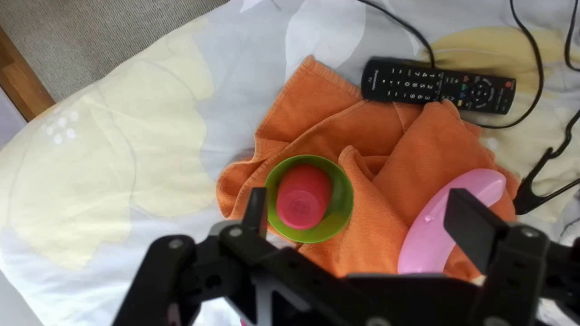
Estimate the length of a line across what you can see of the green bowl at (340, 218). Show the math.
True size: about 11.8 cm
Edge pixels: (309, 155), (309, 243)
Apparent size = 243 - 155 = 88 px
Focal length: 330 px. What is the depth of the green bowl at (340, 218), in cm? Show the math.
Depth = focal length * true size / apparent size = 330 * 11.8 / 88 = 44.3 cm
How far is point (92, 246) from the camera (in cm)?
47.3
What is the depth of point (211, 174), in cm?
46.7
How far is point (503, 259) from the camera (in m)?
0.093
